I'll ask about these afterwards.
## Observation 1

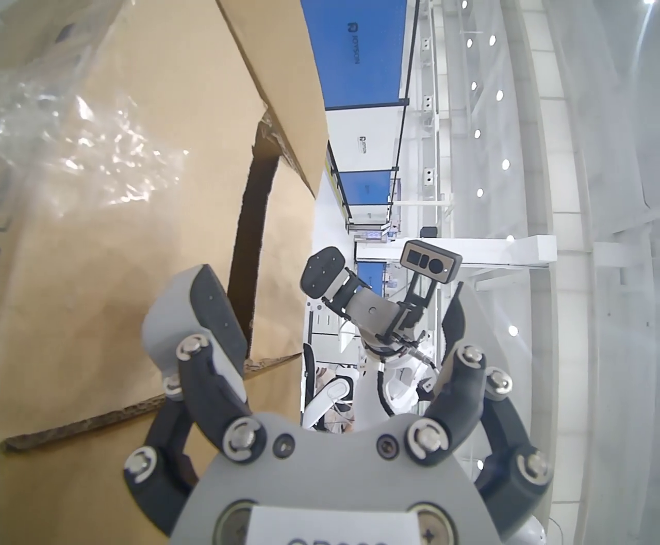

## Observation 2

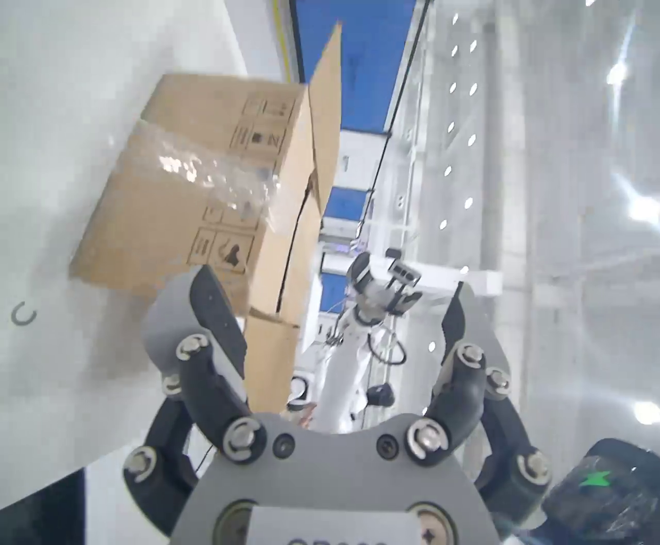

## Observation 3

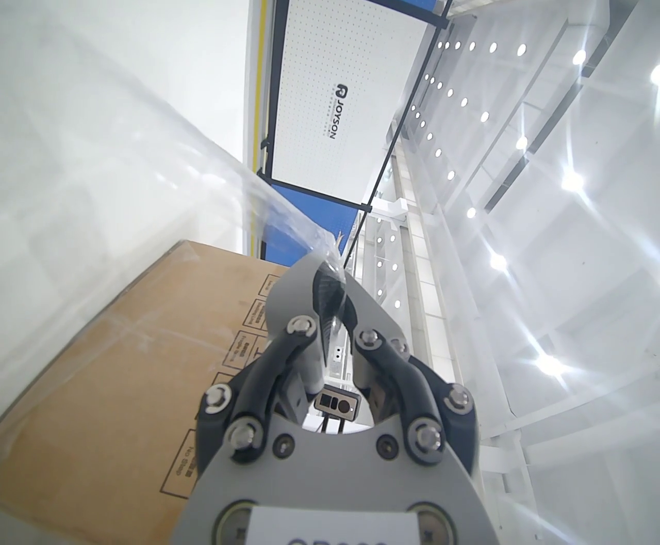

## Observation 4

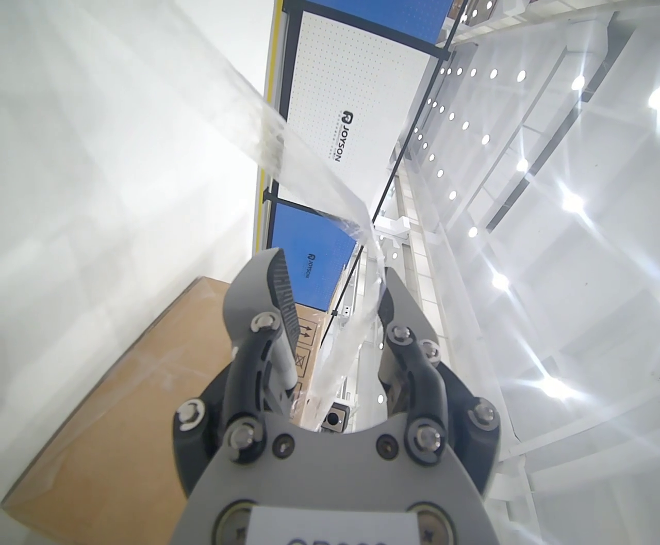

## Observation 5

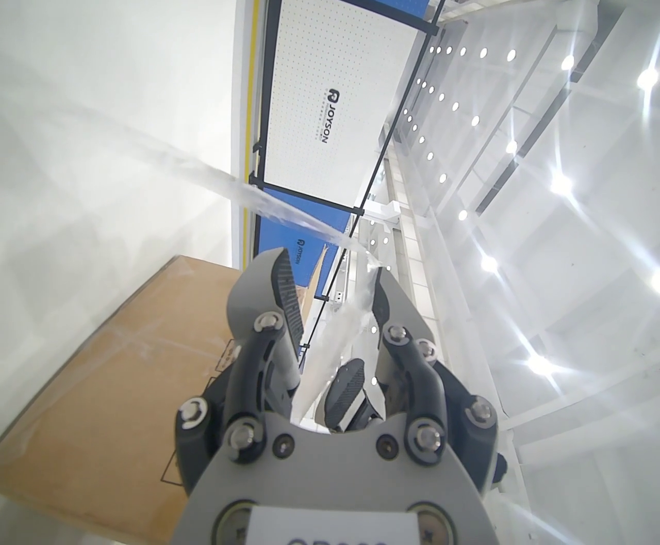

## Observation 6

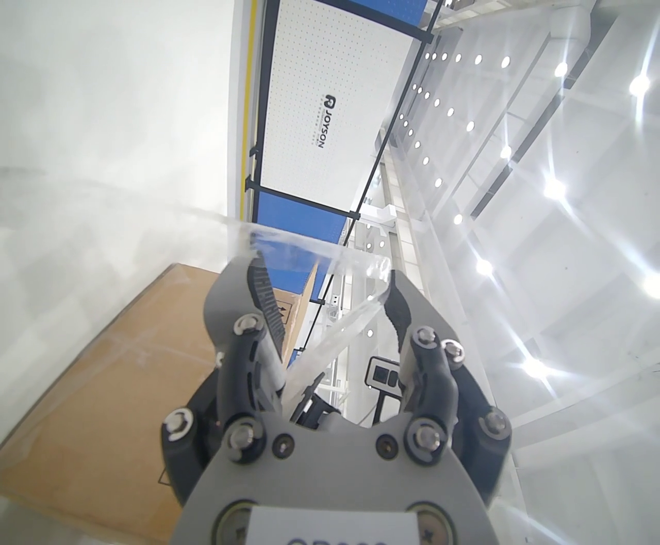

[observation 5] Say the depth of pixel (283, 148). approximately 220.8 centimeters
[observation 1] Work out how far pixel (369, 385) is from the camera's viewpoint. approximately 36.2 centimeters
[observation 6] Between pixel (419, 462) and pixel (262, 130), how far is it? approximately 251.2 centimeters
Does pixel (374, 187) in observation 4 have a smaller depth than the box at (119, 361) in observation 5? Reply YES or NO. NO
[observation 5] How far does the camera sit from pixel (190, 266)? approximately 26.4 centimeters
